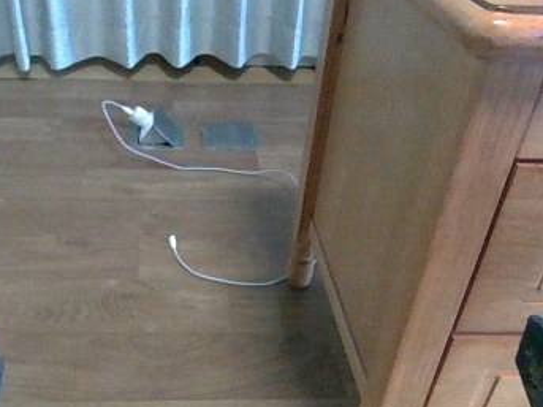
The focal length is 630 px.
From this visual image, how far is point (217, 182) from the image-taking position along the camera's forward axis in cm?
124.1

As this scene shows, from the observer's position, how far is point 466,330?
510 millimetres

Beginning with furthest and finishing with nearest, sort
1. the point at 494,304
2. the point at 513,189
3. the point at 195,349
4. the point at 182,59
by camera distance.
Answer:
the point at 182,59, the point at 195,349, the point at 494,304, the point at 513,189

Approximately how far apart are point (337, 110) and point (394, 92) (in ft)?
0.70

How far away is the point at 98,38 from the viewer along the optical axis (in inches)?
64.63

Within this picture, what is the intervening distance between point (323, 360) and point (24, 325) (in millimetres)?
417

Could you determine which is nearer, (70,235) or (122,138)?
(70,235)

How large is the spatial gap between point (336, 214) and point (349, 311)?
0.12 meters

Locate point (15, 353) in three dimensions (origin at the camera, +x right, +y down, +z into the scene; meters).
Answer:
(-0.341, 0.201, 0.801)

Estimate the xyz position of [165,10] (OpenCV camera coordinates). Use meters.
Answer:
(-0.276, -0.500, 1.629)

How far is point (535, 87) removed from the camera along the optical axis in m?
0.40

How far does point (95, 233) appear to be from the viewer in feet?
3.44

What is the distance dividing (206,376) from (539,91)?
0.56 metres

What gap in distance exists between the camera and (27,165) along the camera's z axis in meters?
1.22

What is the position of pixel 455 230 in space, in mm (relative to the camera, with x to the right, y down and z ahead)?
(124, 19, 450)

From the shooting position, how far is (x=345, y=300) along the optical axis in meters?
0.72

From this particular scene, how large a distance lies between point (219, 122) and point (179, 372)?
0.78 meters

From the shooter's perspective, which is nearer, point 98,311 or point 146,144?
point 98,311

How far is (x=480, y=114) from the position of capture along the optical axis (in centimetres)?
40.1

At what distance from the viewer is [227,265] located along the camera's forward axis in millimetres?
1016

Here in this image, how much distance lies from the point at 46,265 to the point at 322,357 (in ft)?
1.47

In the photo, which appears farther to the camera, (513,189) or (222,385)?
(222,385)

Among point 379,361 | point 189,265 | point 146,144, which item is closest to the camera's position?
point 379,361
